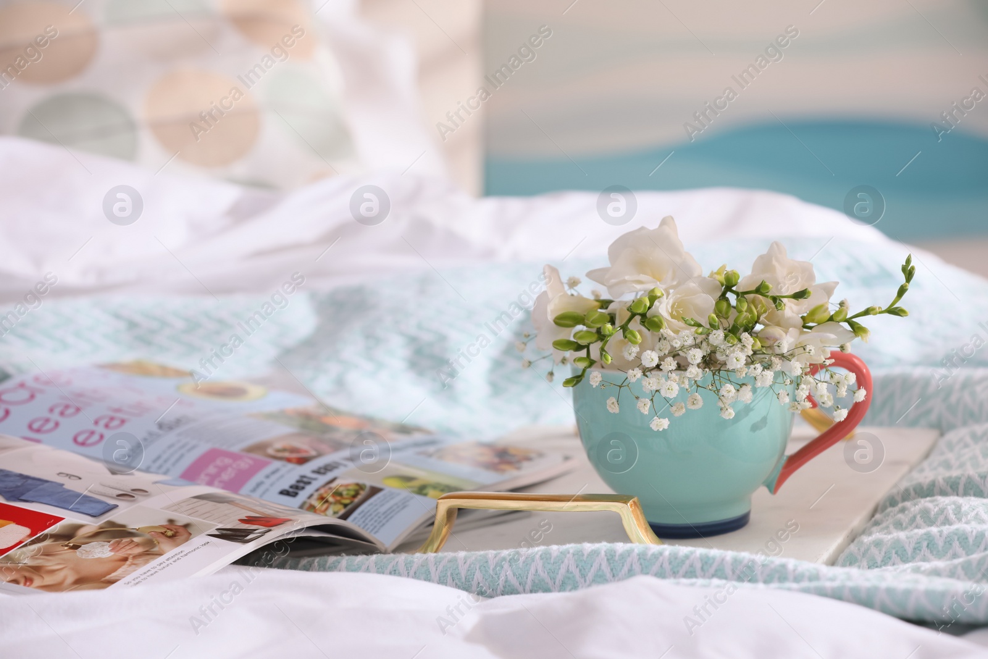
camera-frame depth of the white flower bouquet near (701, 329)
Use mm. 642 millimetres
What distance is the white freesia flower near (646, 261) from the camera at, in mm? 663 millimetres
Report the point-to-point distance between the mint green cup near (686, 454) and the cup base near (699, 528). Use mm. 45 millimetres
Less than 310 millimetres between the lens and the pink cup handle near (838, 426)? no
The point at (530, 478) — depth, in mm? 793 millimetres
